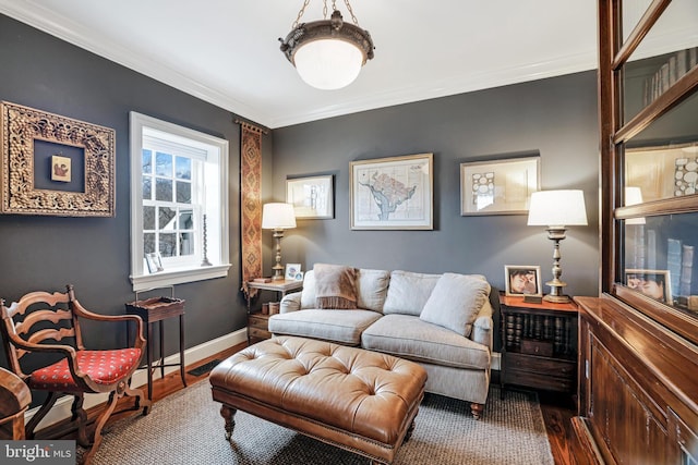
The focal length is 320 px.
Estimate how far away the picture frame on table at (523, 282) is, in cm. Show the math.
Opposite edges: (504, 280), (541, 280)
True size ≈ 30.4 cm
Size in pixels = 541 - 504 = 37 px
Distance = focal length · true size / size in pixels = 320 · 30.4 / 37 = 262.9 cm
